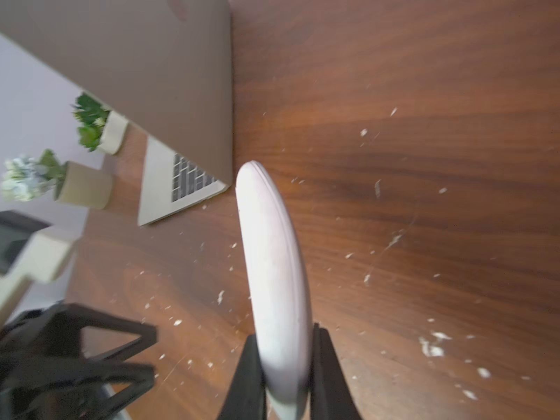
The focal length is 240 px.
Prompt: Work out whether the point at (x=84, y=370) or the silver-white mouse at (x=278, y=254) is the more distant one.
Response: The point at (x=84, y=370).

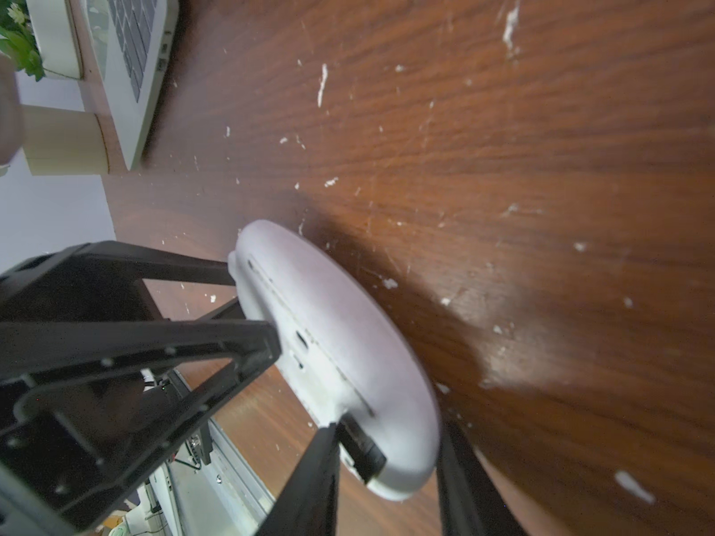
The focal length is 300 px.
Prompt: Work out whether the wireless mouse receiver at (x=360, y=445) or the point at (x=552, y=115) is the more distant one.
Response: The wireless mouse receiver at (x=360, y=445).

